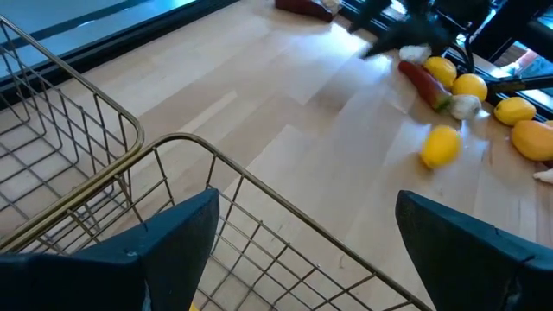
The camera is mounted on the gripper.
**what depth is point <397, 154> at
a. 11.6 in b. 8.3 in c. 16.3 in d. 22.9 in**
c.

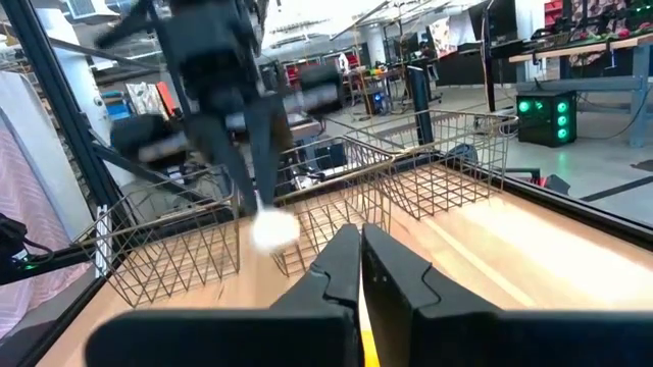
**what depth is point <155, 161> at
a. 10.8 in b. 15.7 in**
a.

